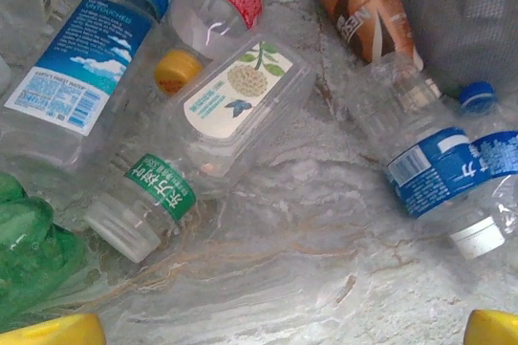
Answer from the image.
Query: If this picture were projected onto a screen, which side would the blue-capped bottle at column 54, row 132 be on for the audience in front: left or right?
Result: left
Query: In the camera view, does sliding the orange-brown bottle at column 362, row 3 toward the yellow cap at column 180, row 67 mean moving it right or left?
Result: left
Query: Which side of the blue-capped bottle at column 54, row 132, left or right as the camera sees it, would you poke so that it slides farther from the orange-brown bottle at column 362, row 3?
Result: right
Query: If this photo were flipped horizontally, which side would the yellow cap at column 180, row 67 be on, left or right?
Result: right
